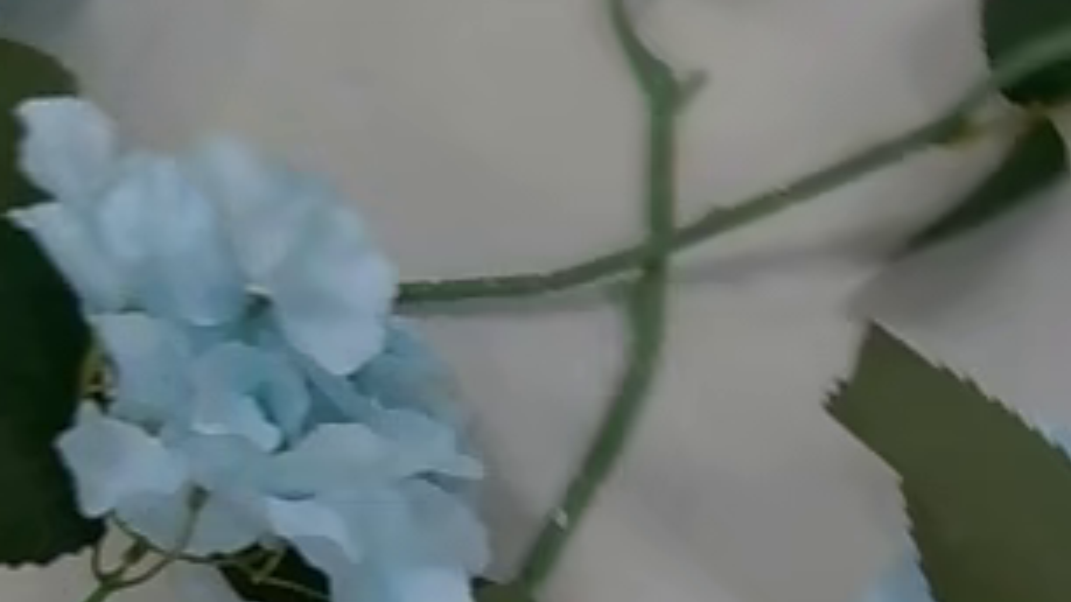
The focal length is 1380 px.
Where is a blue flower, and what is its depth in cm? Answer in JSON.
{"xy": [246, 348], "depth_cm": 30.0}
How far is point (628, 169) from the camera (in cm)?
35.8
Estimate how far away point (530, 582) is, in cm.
36.1
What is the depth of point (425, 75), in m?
0.383
